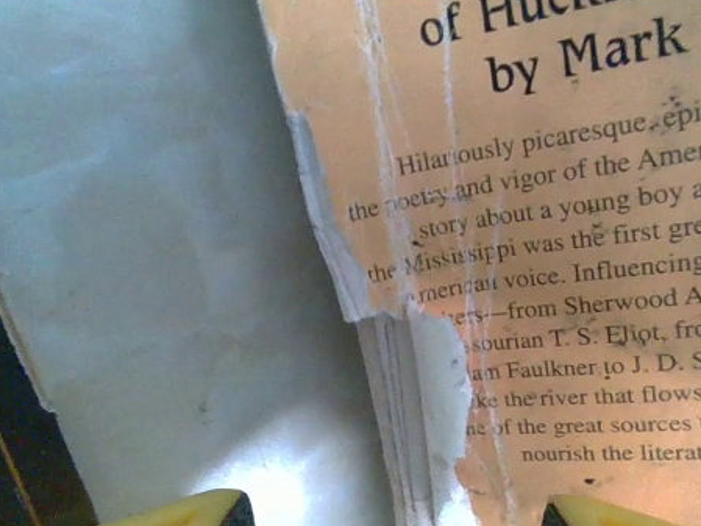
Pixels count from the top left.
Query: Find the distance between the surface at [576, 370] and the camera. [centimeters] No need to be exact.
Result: That's 9 cm.
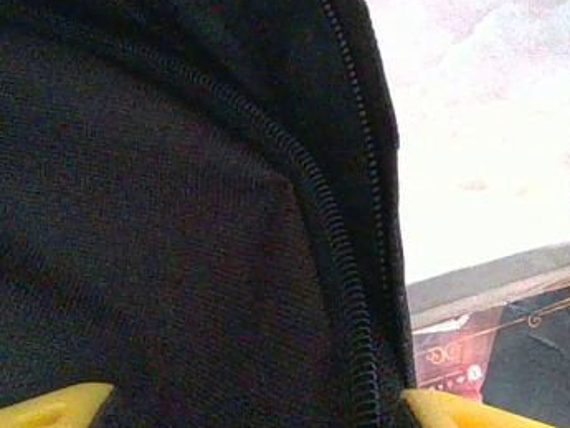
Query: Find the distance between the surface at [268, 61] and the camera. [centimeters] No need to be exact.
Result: That's 16 cm.
